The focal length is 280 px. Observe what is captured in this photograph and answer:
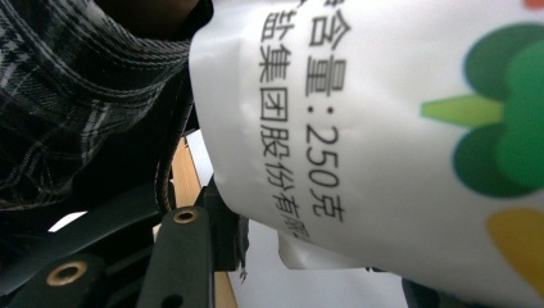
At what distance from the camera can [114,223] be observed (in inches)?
15.10

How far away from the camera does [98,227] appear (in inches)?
15.16

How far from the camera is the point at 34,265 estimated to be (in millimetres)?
354

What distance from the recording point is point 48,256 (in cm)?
36.3

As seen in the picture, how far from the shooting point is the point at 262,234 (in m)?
0.230

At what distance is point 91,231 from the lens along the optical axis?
0.382 metres

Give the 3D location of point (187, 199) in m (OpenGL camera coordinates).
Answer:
(-0.099, -0.055, -0.332)

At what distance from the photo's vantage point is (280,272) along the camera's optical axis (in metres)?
0.195

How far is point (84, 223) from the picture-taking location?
1.306ft

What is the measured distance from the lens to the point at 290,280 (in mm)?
188
